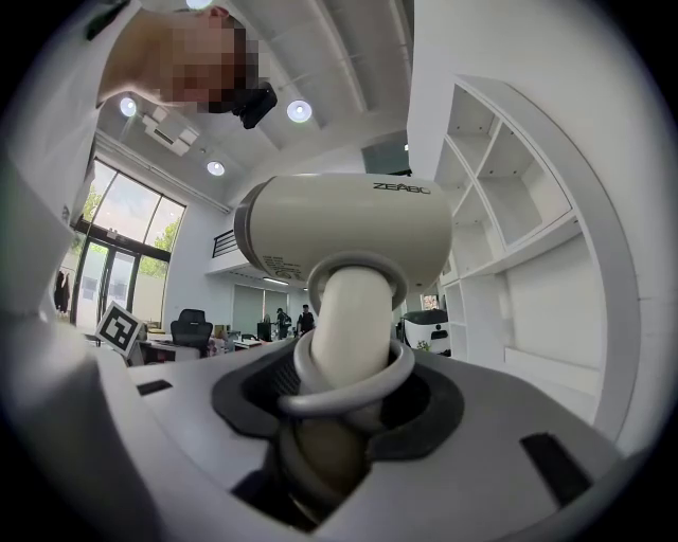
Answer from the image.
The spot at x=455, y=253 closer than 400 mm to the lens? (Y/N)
N.
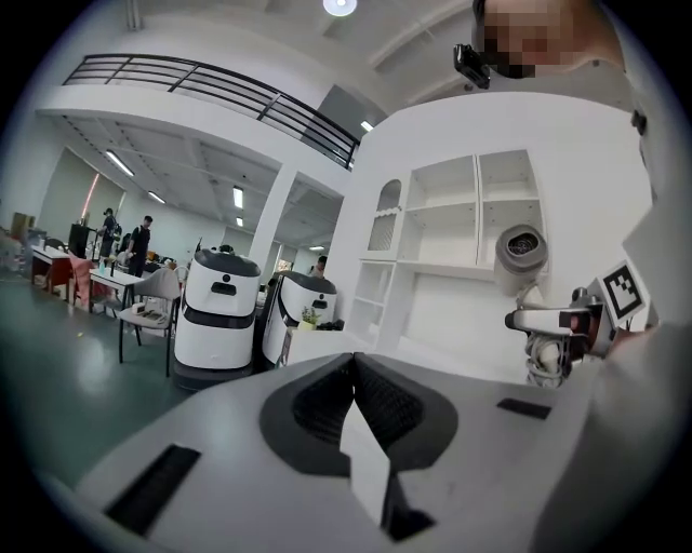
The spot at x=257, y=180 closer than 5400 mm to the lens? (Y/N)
Y.
